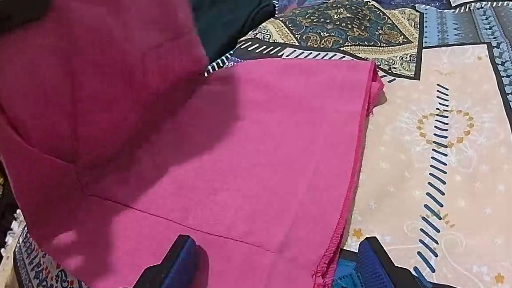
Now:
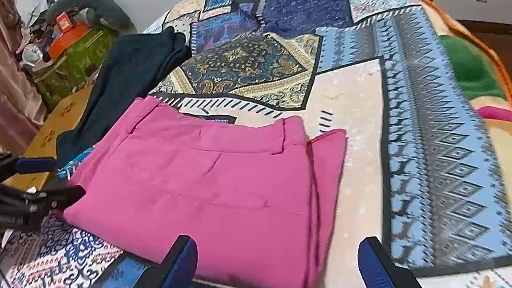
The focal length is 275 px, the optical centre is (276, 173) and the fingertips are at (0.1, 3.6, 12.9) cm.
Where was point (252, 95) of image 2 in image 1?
[363, 55]
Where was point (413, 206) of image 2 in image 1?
out of view
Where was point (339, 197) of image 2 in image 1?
[476, 172]
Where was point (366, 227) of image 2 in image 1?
[507, 204]
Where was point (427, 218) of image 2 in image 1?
out of view
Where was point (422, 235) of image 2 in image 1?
out of view
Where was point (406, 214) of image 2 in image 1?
out of view
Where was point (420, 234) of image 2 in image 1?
out of view
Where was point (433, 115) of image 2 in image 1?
out of view
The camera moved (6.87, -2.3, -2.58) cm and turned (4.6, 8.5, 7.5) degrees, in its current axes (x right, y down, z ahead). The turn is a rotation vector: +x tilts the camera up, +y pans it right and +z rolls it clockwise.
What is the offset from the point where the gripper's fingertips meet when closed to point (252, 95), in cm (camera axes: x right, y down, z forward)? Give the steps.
Same point in image 1: (363, 55)
Lens distortion: too large to triangulate
Estimated depth: about 32.6 cm
Right of the camera: about -2.9 cm
Down from the camera: about -9.5 cm
Offset = (right, down, depth) - fingertips = (-2.9, -9.5, 32.6) - (0.1, 3.6, 12.9) = (-3.0, -13.1, 19.7) cm
If I closed now, would that point be between the fingertips? no
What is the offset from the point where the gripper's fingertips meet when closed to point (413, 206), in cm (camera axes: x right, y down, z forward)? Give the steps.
Same point in image 1: out of view, so can't triangulate
Estimated depth: about 16.1 cm
Right of the camera: about 8.9 cm
Down from the camera: about 2.1 cm
Offset = (right, down, depth) - fingertips = (8.9, 2.1, 16.1) - (0.1, 3.6, 12.9) = (8.8, -1.5, 3.2) cm
If I closed now, would that point be between the fingertips? no
